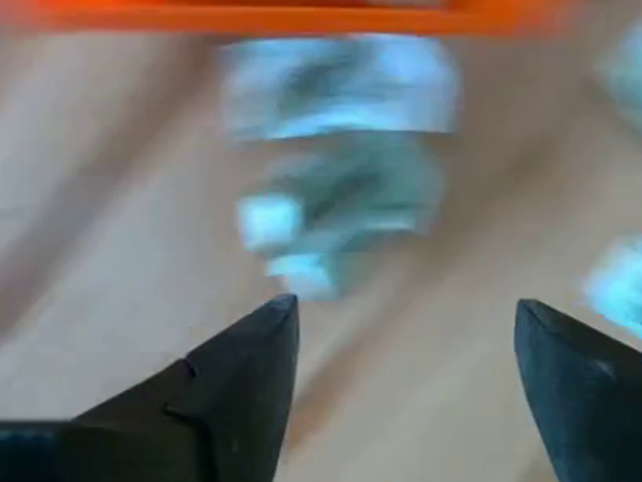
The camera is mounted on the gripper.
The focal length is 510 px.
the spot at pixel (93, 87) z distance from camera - 154 millimetres
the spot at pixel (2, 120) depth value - 157 millimetres
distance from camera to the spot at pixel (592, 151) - 160 millimetres
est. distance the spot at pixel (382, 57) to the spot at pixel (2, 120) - 113 millimetres
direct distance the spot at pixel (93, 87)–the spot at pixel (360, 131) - 79 millimetres
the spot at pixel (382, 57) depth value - 150 millimetres
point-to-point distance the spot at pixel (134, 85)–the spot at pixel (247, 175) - 41 millimetres
